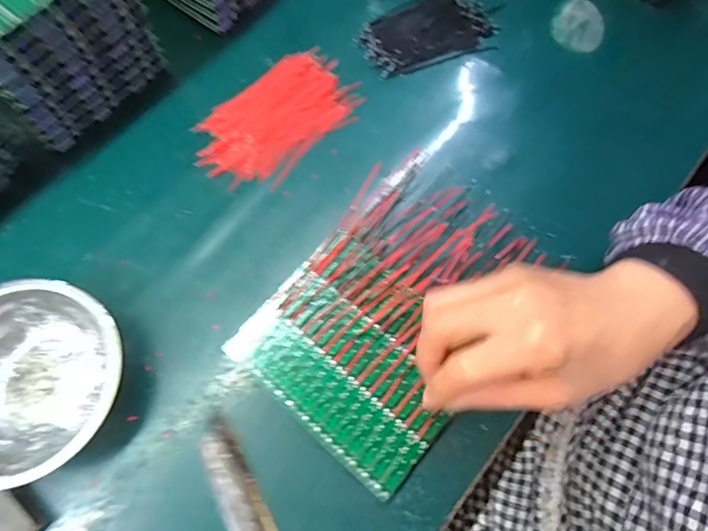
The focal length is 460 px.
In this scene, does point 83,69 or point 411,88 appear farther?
point 411,88

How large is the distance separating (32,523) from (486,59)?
19.69 inches

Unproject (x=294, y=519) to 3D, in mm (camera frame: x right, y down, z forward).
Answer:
(-40, 171, 306)

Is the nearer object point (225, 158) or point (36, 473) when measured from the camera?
point (36, 473)

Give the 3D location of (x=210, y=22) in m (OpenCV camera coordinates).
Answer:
(-0.131, -0.222, 0.421)

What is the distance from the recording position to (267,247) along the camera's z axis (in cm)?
36.5

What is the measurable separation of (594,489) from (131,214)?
412 millimetres

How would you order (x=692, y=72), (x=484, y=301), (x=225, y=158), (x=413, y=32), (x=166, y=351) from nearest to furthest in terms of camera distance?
(x=484, y=301) < (x=166, y=351) < (x=225, y=158) < (x=413, y=32) < (x=692, y=72)

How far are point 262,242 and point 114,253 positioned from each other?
0.116m

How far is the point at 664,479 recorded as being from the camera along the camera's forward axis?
265mm

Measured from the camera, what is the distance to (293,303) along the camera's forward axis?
33.7 centimetres

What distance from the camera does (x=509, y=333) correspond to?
0.756 feet

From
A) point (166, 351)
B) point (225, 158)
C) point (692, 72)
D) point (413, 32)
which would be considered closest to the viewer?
point (166, 351)

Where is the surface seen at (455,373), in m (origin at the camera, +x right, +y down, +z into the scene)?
(0.055, 0.058, 0.246)

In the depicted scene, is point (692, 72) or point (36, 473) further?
point (692, 72)

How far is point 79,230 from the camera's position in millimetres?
368

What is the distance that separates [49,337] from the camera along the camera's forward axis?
33.8cm

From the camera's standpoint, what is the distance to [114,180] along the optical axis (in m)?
0.385

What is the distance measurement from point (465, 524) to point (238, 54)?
47.0cm

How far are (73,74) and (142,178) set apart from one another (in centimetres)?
8.8

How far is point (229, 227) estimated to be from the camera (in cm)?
37.0

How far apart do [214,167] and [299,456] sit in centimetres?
24.0

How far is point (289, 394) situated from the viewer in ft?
1.035
